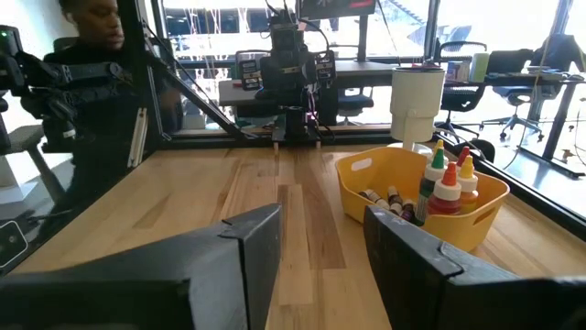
Prompt: Is the tool tip left of the red-labelled bottle located at x=444, y=204?
Response: yep

Prompt: How far in front of the tool tip does the red-labelled bottle located at x=444, y=204 sit along the tool axis, ignoring sideways offset?
Response: 19.5 centimeters

